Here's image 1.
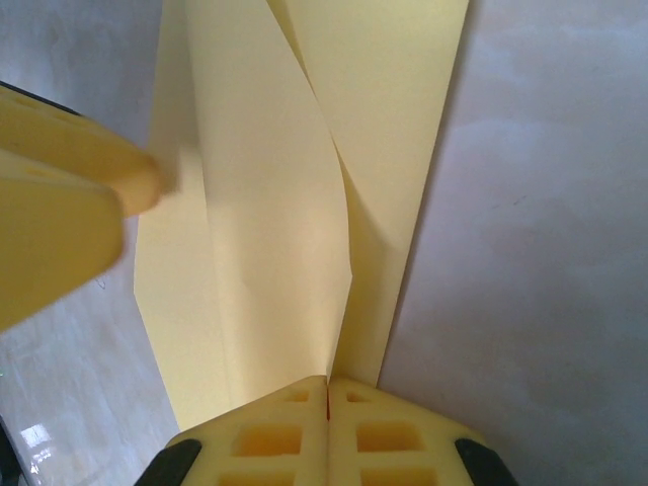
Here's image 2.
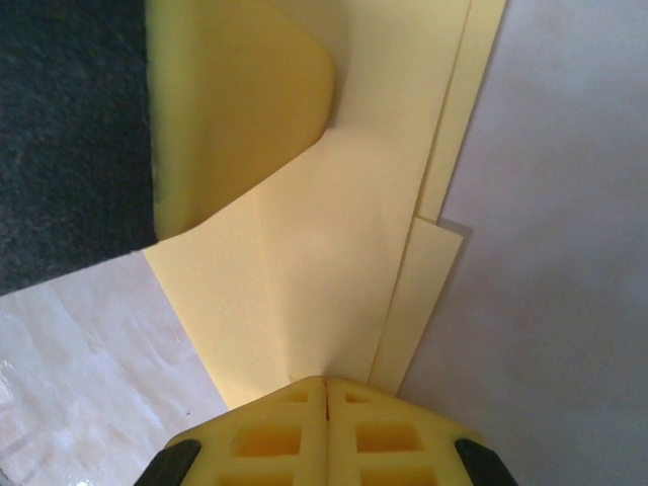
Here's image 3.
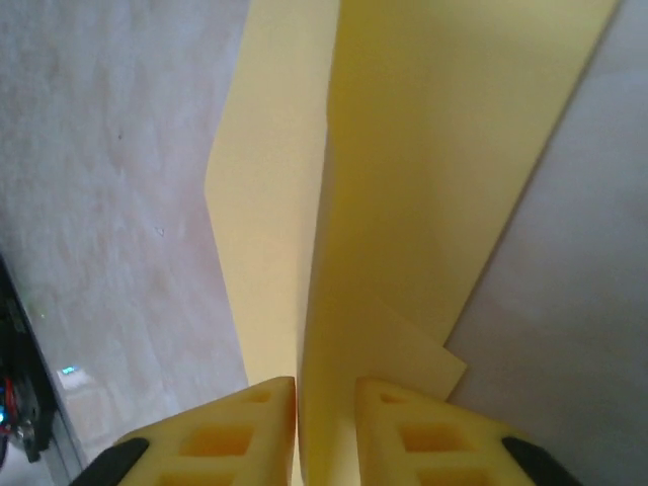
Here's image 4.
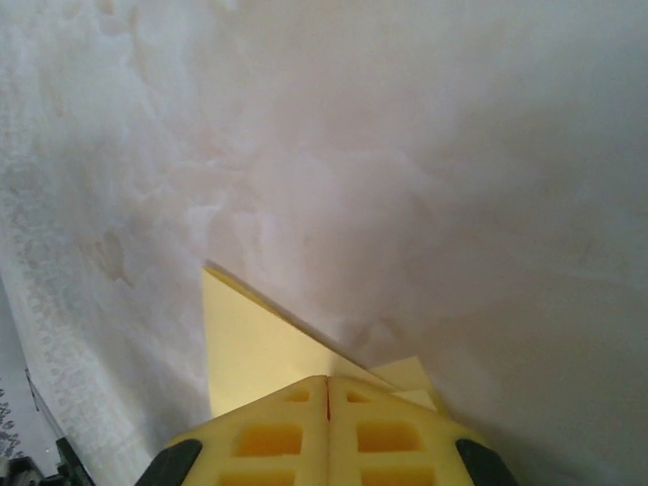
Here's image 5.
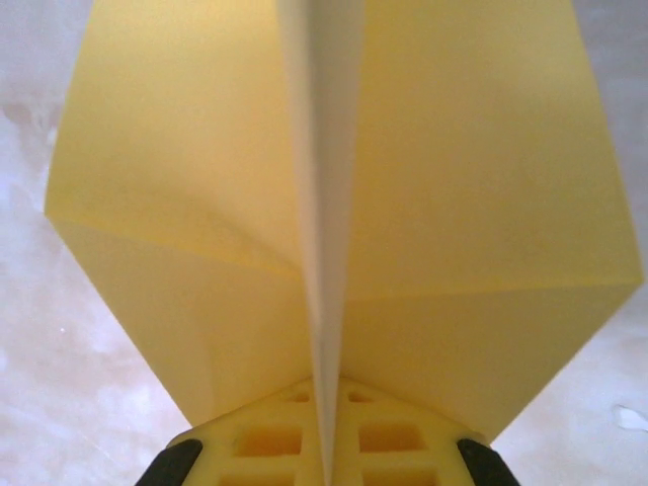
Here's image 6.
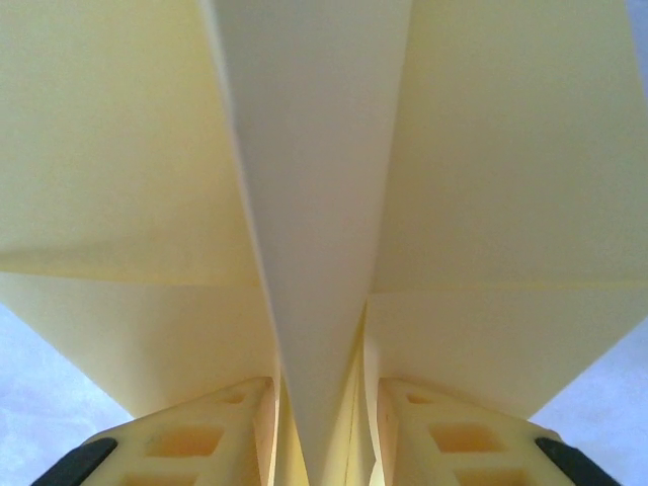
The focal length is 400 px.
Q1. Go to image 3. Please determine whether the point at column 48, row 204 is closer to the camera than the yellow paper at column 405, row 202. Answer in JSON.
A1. {"value": false}

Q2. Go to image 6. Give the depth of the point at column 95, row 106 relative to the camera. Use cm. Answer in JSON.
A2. {"value_cm": 8.5}

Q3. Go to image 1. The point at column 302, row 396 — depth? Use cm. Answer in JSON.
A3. {"value_cm": 8.1}

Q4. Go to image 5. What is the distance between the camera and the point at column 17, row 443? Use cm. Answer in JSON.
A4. {"value_cm": 15.6}

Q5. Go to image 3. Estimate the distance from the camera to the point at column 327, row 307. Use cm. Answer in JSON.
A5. {"value_cm": 10.3}

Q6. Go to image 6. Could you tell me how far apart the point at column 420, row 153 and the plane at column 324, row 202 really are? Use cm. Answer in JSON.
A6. {"value_cm": 2.3}

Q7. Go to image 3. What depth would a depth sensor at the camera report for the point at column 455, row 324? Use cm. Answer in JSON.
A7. {"value_cm": 8.4}

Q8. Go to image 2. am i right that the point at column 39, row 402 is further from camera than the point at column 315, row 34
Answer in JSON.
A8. {"value": true}

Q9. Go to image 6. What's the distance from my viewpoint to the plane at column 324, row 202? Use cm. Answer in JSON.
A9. {"value_cm": 8.5}

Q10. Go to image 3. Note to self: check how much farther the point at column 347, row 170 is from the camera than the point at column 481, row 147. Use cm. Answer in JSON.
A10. {"value_cm": 2.1}

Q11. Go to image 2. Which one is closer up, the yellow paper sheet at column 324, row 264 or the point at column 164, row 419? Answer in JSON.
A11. {"value": "yellow paper sheet at column 324, row 264"}

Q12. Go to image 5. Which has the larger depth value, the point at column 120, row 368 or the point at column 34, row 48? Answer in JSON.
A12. {"value": "point at column 120, row 368"}

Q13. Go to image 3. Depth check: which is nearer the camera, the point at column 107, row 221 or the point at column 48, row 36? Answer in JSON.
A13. {"value": "point at column 107, row 221"}

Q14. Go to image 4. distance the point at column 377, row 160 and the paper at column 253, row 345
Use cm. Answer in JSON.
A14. {"value_cm": 6.8}

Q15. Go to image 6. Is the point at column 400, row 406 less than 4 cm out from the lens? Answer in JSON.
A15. {"value": false}

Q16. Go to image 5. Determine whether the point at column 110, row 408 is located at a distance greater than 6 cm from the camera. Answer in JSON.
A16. {"value": true}

